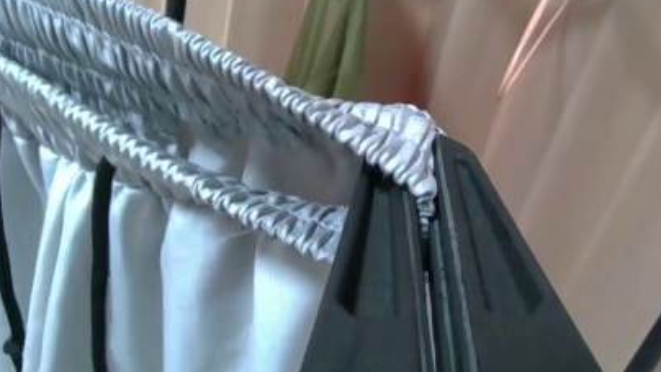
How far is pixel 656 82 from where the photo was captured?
0.548 metres

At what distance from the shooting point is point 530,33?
1.936 ft

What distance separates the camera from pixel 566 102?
606 mm

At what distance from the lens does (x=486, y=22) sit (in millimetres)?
612
